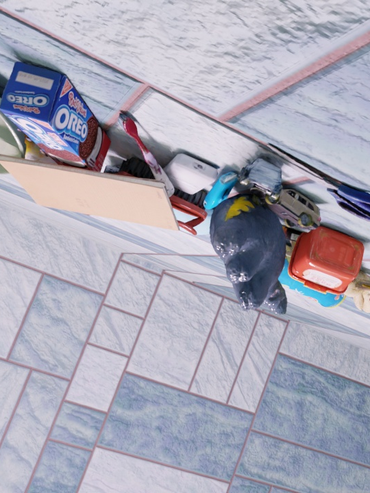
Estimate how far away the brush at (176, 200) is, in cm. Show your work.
Opposite edges: (118, 167), (206, 217)
Physical span across the line of sight ≈ 14.5 cm
Span in pixels = √((206 - 118)² + (217 - 167)²) = 101 px
Focal length ≈ 630 px
Distance = focal length · physical span / span in pixels = 630 · 14.5 / 101 = 90.4 cm
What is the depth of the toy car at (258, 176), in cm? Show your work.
Opposite edges: (242, 168), (281, 188)
Physical span across the line of sight ≈ 4.7 cm
Span in pixels = √((281 - 242)² + (188 - 168)²) = 44 px
Distance = focal length · physical span / span in pixels = 630 · 4.7 / 44 = 67.3 cm
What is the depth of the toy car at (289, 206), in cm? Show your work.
Opposite edges: (280, 189), (313, 229)
Physical span across the line of sight ≈ 6.1 cm
Span in pixels = √((313 - 280)² + (229 - 189)²) = 52 px
Distance = focal length · physical span / span in pixels = 630 · 6.1 / 52 = 73.9 cm
